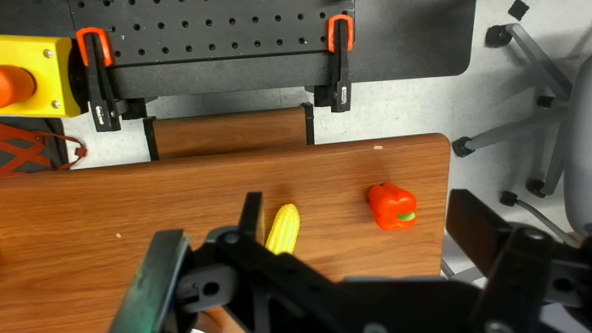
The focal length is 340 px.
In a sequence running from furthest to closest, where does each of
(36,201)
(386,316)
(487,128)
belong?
(487,128), (36,201), (386,316)

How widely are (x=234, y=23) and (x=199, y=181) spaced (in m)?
0.182

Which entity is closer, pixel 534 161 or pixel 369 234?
pixel 369 234

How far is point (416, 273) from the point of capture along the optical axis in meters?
0.476

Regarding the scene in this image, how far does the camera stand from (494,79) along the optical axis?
1242 mm

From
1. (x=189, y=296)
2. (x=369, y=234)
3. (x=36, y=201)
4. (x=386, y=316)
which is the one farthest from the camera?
(x=369, y=234)

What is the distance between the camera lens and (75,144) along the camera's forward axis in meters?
1.085

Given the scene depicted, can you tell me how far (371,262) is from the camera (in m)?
0.459

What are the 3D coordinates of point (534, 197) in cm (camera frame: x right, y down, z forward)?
(98.8, 12.2, 141.4)

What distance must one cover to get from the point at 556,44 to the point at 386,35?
1.208 m

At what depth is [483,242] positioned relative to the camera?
0.133 meters

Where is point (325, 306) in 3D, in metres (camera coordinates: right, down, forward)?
(0.006, 0.032, 0.078)

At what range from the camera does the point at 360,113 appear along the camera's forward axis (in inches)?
47.81

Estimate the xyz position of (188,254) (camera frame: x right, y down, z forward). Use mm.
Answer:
(-35, 27, 107)

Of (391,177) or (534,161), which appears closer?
(391,177)

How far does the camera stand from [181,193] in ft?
1.259

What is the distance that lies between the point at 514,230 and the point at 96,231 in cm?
40.3

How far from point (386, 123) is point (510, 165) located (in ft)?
1.826

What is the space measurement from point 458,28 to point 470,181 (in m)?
1.076

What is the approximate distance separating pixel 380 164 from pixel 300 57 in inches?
6.33

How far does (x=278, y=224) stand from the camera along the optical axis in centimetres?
39.7

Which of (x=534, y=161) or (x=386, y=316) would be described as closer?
(x=386, y=316)

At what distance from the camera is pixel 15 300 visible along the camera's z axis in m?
0.394
